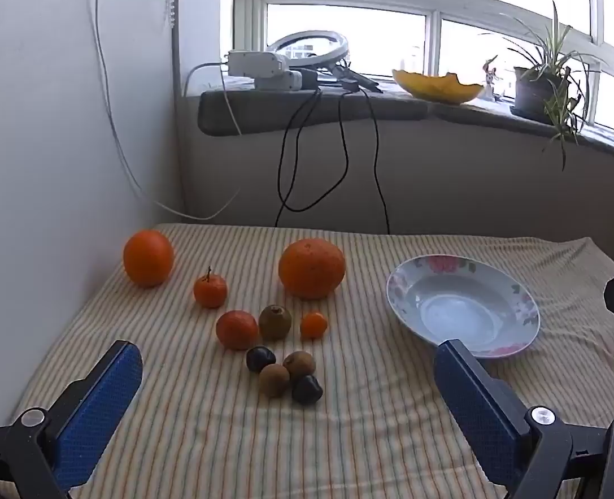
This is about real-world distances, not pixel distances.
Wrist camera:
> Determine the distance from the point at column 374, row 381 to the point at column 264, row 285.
18.2 cm.
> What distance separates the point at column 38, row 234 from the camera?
26.8 cm.
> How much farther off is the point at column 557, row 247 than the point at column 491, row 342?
17.6 cm.
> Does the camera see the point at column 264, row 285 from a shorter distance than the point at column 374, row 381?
No.
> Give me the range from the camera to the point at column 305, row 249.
38.0 cm.
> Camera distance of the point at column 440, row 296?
38.7 cm.
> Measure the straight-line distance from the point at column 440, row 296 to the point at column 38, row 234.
44.6 cm.
